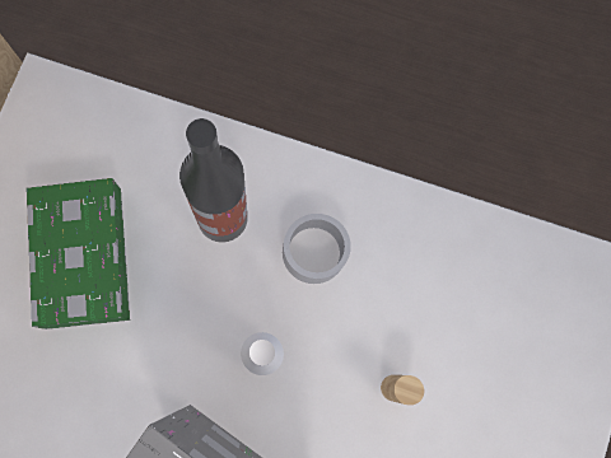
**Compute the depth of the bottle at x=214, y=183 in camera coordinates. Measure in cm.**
60.8

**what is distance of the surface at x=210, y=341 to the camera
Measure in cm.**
77.6

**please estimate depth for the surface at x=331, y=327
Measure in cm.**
79.6

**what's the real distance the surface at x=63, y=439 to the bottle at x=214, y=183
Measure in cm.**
44.1

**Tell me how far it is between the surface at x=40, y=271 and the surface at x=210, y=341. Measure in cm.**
26.2

